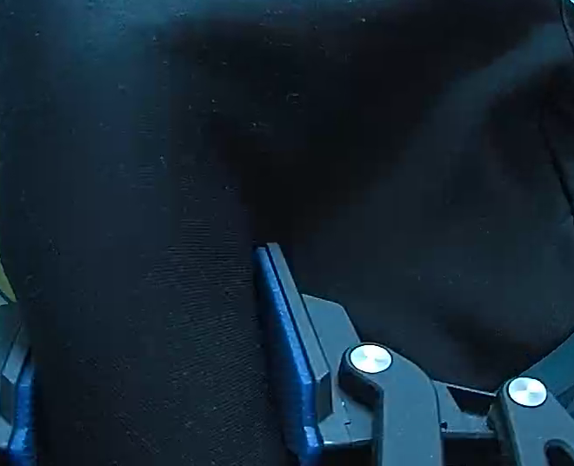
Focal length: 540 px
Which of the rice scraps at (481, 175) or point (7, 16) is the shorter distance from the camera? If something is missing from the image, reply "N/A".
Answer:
N/A
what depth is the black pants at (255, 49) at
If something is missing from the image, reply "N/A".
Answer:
0.121 meters
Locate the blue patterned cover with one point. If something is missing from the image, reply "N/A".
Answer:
N/A
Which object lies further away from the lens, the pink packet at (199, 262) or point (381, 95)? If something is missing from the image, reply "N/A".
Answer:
N/A
